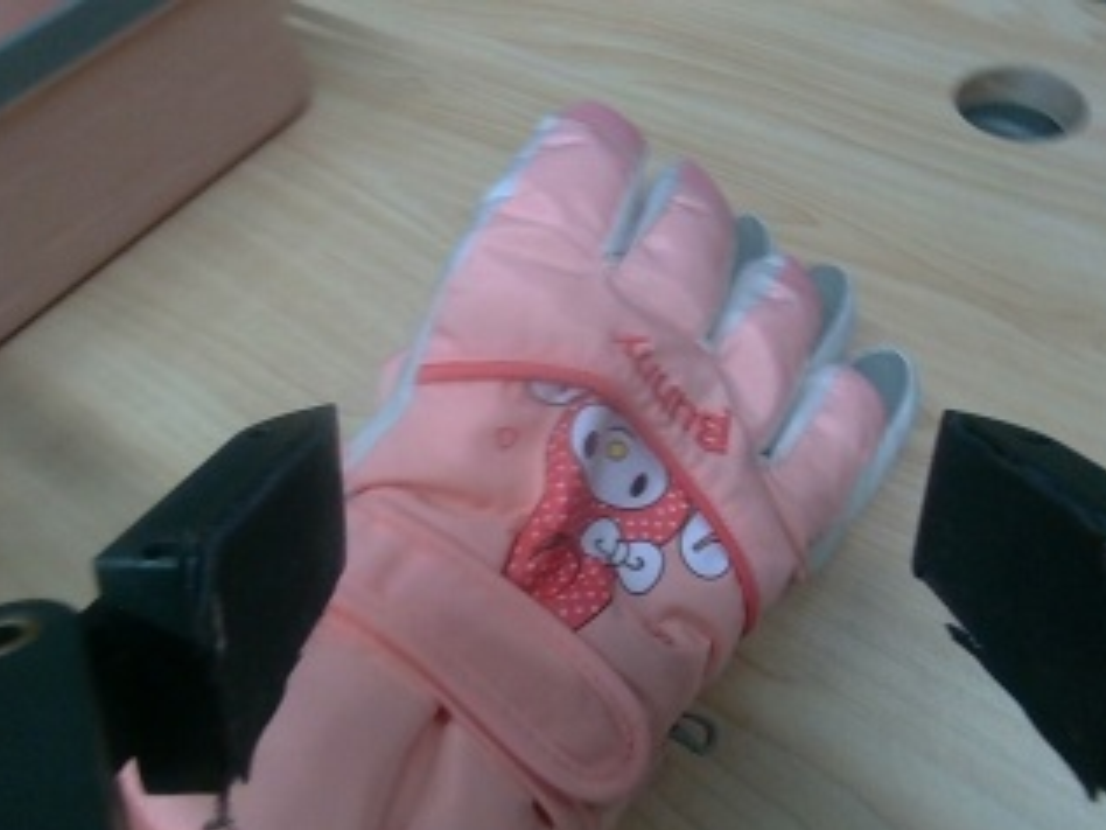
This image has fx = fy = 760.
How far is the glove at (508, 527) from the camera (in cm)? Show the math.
Actual size ≈ 8.3 cm
Endpoints: (366, 433), (719, 668)
Size in pixels = √((719 - 366)² + (668 - 433)²) = 424 px
Depth = focal length · actual size / size in pixels = 760 · 8.3 / 424 = 14.9 cm
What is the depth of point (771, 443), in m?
0.182
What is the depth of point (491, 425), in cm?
14.5
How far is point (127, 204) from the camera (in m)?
0.302
